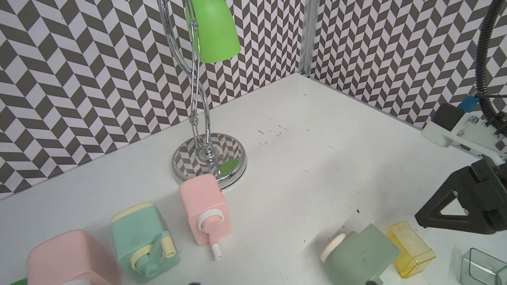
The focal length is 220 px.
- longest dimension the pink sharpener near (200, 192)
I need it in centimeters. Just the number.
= 11.3
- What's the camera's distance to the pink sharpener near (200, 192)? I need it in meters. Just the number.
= 0.310
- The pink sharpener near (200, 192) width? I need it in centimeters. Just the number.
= 5.4
